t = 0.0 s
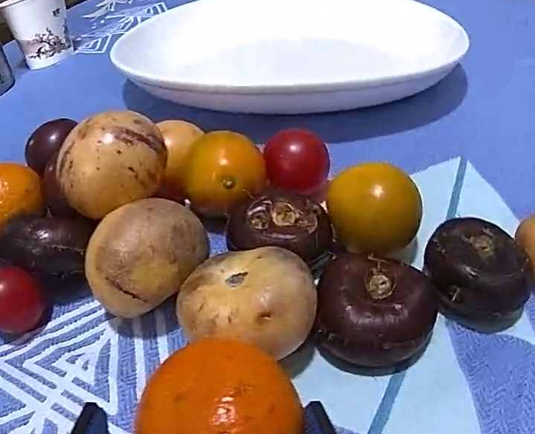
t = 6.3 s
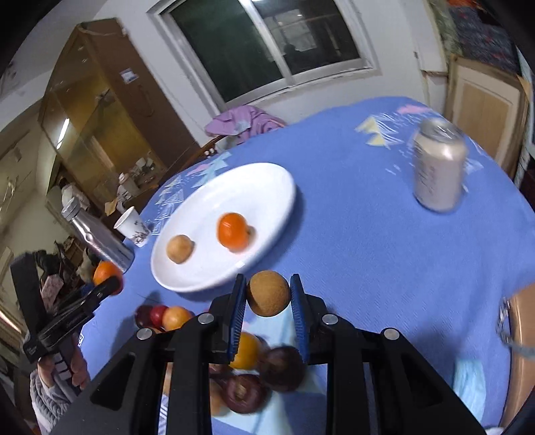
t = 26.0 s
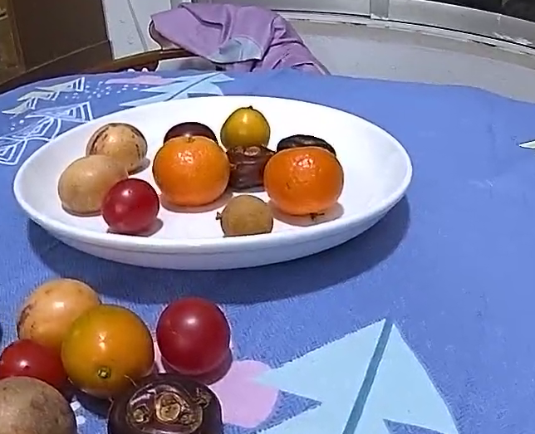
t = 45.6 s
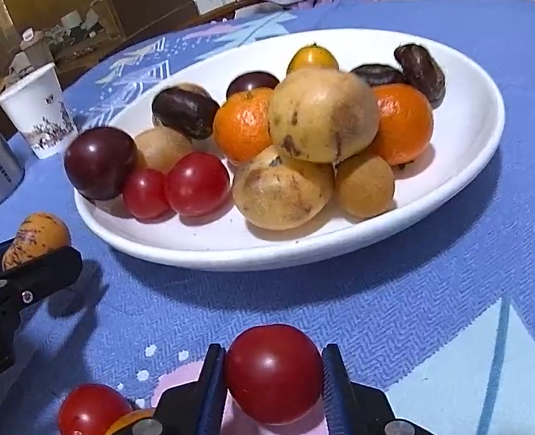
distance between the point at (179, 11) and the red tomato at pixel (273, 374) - 1454 mm
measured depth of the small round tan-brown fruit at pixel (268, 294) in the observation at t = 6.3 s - 111 mm
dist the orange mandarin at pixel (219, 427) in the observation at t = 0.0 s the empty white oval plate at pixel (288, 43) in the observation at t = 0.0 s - 328 mm
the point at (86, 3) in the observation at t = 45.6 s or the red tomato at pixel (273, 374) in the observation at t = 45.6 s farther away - The point at (86, 3) in the observation at t = 45.6 s
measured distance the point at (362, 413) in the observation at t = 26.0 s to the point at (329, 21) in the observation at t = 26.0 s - 1396 mm
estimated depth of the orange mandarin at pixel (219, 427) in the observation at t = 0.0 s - 95 mm
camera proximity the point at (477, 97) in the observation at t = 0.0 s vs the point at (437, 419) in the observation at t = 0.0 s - The point at (437, 419) in the observation at t = 0.0 s
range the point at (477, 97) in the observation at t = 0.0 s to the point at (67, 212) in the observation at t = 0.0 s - 269 mm
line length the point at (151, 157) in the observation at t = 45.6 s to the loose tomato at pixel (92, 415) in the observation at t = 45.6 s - 145 mm
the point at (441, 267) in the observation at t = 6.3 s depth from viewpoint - 141 mm
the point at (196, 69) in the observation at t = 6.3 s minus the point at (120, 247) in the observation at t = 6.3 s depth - 704 mm
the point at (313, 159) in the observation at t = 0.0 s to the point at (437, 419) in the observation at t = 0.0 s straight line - 120 mm
